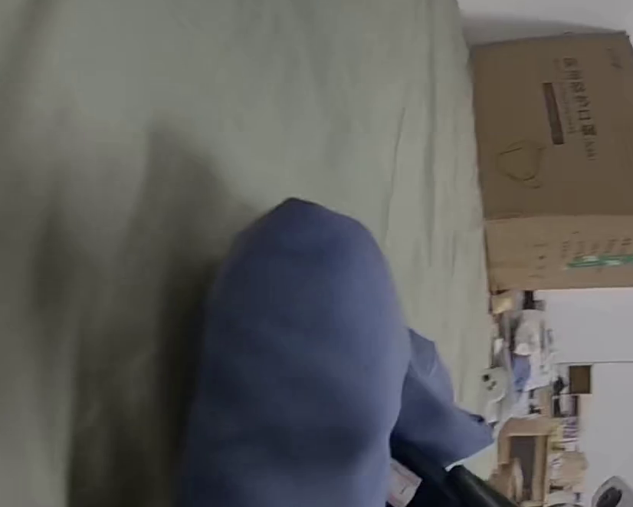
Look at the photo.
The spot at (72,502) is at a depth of 73 millimeters.
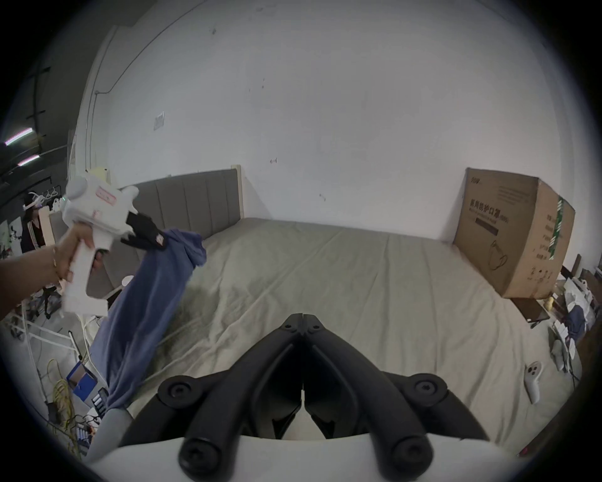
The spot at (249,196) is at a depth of 1243 millimeters.
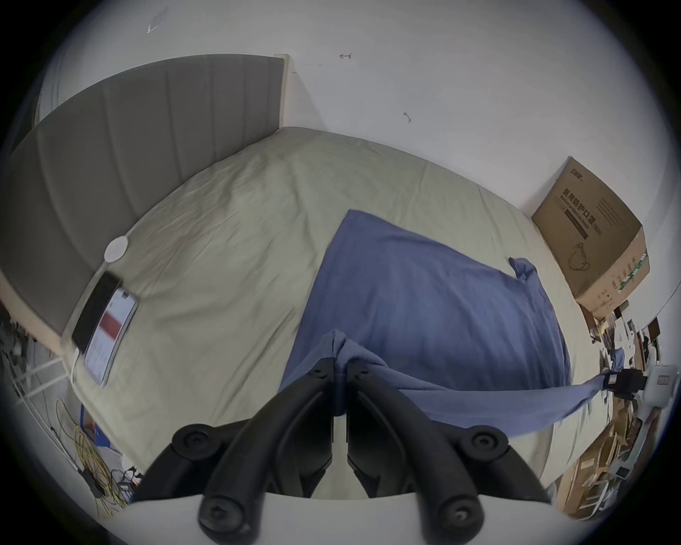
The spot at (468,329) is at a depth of 280 millimeters.
